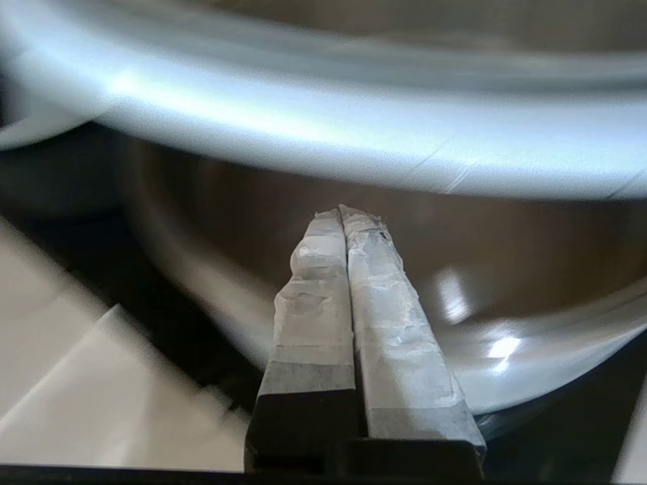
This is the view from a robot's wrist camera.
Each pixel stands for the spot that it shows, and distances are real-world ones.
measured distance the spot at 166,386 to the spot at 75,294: 113 millimeters
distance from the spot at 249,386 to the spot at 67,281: 175 millimeters
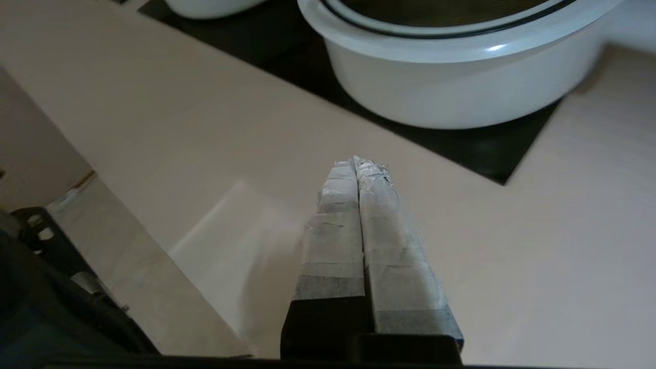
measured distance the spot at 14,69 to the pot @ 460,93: 922 millimeters
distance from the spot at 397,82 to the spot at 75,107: 578 millimeters
